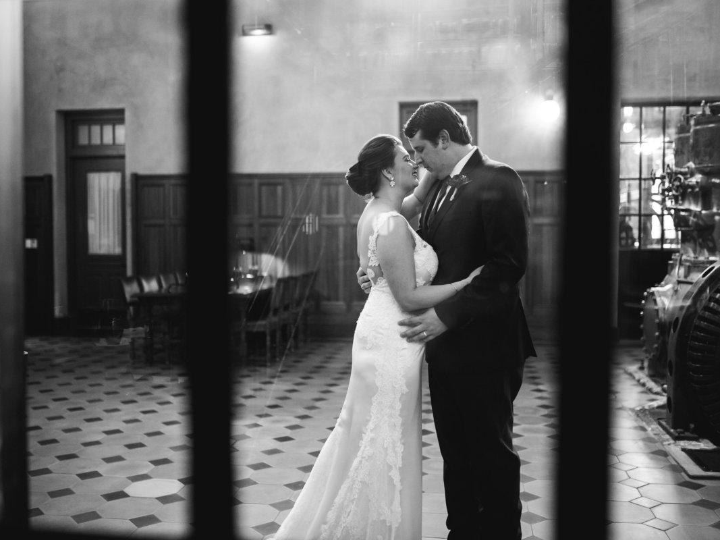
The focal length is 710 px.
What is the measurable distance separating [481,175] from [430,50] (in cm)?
751

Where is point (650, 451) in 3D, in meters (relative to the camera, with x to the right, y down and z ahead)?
(1.83, 1.14, 4.46)

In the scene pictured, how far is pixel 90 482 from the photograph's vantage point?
393cm

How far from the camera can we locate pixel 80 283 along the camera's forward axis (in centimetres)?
1052

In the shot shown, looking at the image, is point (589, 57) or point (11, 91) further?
point (11, 91)

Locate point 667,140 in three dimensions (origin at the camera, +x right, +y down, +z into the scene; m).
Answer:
(3.97, -1.68, 9.15)

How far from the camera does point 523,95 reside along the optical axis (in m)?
9.54

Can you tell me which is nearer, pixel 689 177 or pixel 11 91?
pixel 11 91

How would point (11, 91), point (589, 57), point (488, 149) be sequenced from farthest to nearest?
1. point (488, 149)
2. point (11, 91)
3. point (589, 57)

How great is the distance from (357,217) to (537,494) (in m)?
6.39

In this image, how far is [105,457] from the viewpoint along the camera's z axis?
4452mm

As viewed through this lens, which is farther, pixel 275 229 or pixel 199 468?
pixel 275 229

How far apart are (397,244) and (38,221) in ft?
29.4

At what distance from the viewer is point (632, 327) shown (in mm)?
9009

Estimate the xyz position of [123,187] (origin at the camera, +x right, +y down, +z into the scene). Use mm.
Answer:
(-3482, -1216, 10445)

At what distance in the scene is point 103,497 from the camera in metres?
3.67

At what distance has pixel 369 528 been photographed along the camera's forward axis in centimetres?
272

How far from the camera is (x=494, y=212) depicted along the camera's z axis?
2.50 m

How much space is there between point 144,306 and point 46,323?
324 centimetres

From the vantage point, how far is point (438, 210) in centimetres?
270

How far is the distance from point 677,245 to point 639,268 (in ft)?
1.79

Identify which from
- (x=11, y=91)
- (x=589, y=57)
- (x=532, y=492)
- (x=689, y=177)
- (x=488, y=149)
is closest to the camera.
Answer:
(x=589, y=57)

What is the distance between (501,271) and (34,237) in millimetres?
9429
